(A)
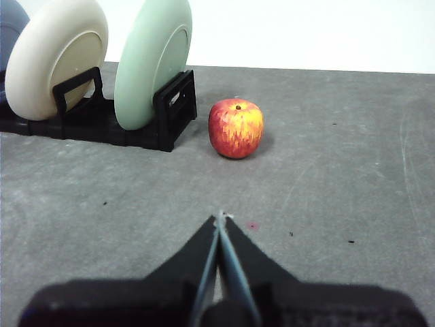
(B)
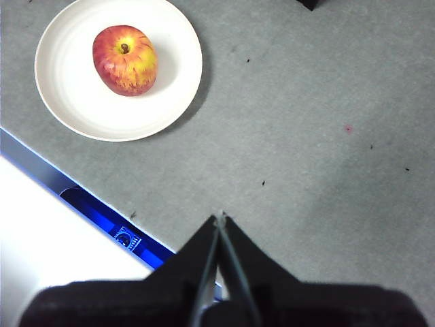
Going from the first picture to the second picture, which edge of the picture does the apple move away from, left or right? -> Right
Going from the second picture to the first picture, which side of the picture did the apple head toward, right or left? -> Right
